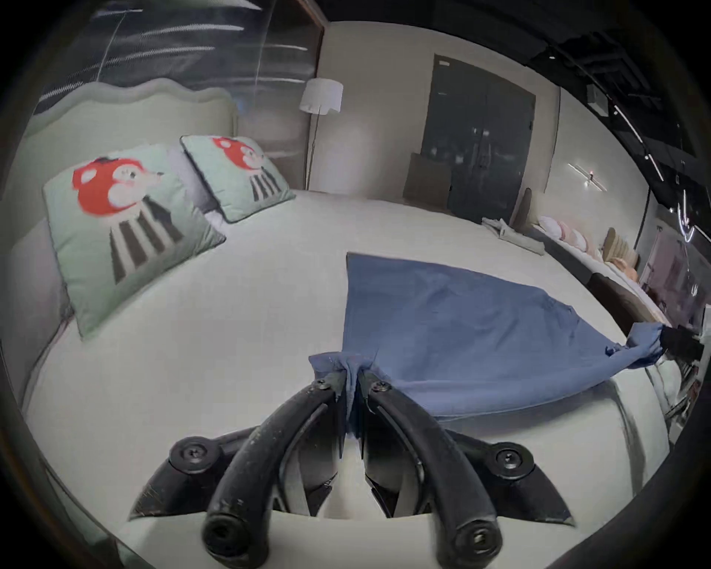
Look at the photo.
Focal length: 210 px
Q1. Give me the range from the camera to the point at (453, 311). [millimetres] No need to be exact.
A1. 326 mm

Q2. Depth to the point at (425, 292), please. [millimetres] No need to be exact.
A2. 366 mm

Q3. What distance is there between the point at (358, 219) and the point at (370, 254) in millimetres? No need to be exact.
A3. 278 mm

Q4. Can you tell how far the point at (492, 425) is from the camera in millimetres? No need to be exact.
A4. 166 mm

Q5. How far do you reckon the point at (256, 303) is from the point at (453, 311) in millimetres? No need to be exact.
A5. 317 mm

Q6. Is the point at (256, 303) or the point at (358, 219) the nearer one?
A6. the point at (256, 303)

Q7. Compute the depth of the point at (521, 233) in camera coordinates. [millimetres] No need to be exact.
A7. 2207 mm

